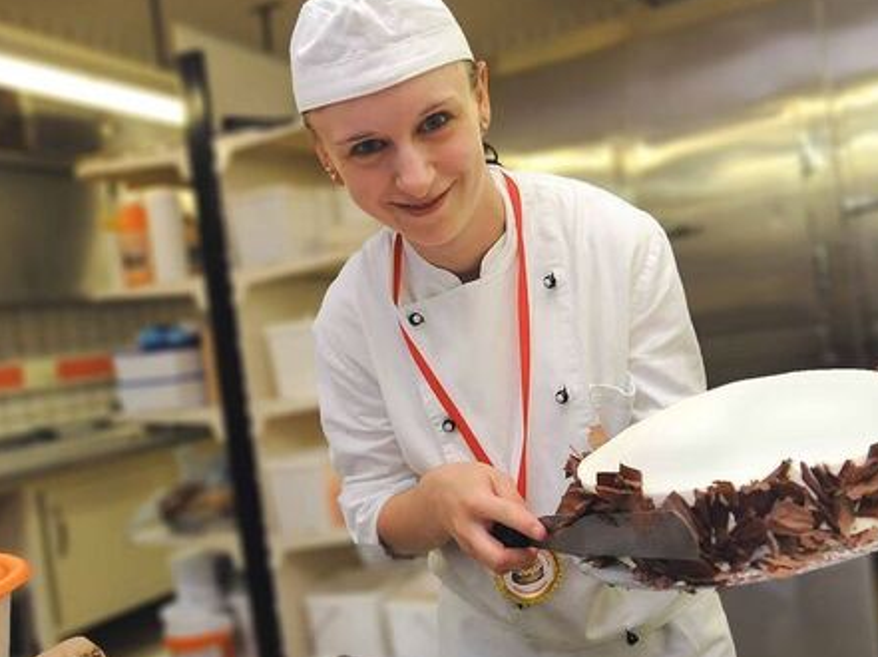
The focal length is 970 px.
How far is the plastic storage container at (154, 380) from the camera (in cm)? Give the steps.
Opposite edges: (115, 380), (204, 381)
Physical span ≈ 23.1 cm
Apparent span = √((204 - 115)² + (381 - 380)²) = 89 px
Distance = focal length · physical span / apparent span = 970 · 23.1 / 89 = 251.8 cm
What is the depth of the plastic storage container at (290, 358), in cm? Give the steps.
Opposite edges: (289, 320), (293, 399)
Physical span ≈ 19.5 cm
Apparent span = √((293 - 289)² + (399 - 320)²) = 79 px
Distance = focal length · physical span / apparent span = 970 · 19.5 / 79 = 239.4 cm
